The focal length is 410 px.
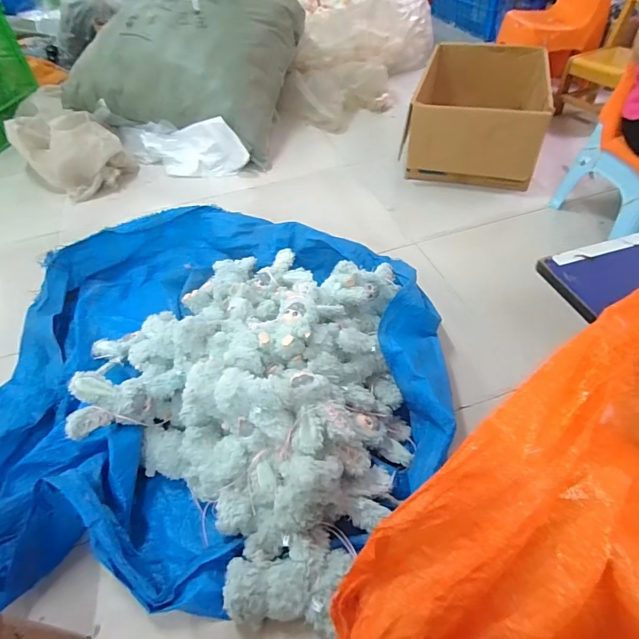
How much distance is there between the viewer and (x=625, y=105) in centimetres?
110.1

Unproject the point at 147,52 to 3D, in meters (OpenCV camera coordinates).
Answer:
(-0.675, -1.043, 1.618)

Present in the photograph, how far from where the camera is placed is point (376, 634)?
13.54 inches

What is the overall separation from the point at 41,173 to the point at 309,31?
56.48 inches

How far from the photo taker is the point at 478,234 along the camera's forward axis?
5.161 ft

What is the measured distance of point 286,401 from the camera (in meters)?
0.740

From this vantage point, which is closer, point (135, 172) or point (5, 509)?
point (5, 509)

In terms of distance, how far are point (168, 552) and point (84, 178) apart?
1.491 m

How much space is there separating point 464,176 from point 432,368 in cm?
94.2

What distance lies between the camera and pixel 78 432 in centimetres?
79.0

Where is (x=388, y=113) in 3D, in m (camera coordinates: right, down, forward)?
(0.336, -1.003, 2.017)

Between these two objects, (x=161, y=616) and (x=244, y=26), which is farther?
(x=244, y=26)

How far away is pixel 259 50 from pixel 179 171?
1.995 ft

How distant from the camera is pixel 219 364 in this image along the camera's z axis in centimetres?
82.6

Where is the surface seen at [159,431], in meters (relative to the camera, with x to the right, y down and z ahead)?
(-0.357, 0.249, 0.923)

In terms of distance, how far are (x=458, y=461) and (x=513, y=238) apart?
1409 millimetres

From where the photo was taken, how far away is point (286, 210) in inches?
63.06

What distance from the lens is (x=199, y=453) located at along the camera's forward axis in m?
0.824

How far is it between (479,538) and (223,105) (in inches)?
66.41

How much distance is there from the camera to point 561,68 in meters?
1.850

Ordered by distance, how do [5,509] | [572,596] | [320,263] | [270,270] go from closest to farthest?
[572,596] → [5,509] → [270,270] → [320,263]

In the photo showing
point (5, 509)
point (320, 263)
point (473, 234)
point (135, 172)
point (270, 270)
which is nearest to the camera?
point (5, 509)

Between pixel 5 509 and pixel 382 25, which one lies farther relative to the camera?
pixel 382 25
